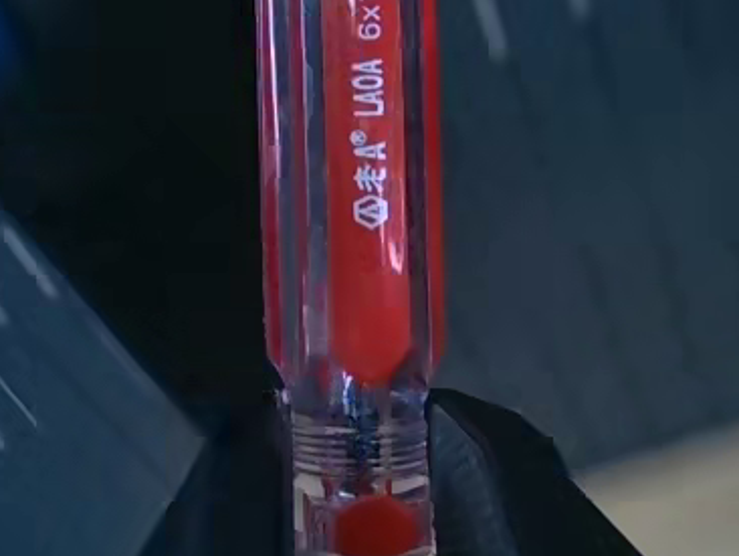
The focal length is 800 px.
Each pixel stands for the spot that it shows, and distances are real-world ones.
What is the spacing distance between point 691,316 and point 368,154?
9.72 inches

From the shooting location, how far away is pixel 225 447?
8.4 centimetres

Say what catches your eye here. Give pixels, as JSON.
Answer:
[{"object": "clear red handle", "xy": [352, 158]}]

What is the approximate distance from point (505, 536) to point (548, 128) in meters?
0.210

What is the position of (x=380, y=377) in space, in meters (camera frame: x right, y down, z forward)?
(0.001, 0.012, 0.100)

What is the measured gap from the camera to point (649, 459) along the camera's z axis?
352 millimetres

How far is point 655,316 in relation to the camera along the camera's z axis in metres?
0.311

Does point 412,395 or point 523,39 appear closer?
point 412,395

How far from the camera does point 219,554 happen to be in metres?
0.064

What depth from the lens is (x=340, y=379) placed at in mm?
99

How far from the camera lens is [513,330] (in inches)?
12.28

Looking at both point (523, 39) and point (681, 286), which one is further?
point (681, 286)

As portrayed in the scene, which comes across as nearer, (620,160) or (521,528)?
(521,528)

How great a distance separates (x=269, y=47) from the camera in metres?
0.105

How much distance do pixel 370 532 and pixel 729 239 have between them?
0.768 feet

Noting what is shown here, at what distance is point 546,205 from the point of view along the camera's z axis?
0.280 meters

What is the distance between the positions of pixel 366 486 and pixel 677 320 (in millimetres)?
243

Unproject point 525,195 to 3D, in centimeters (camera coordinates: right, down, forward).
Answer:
(5.2, -2.7, 27.7)
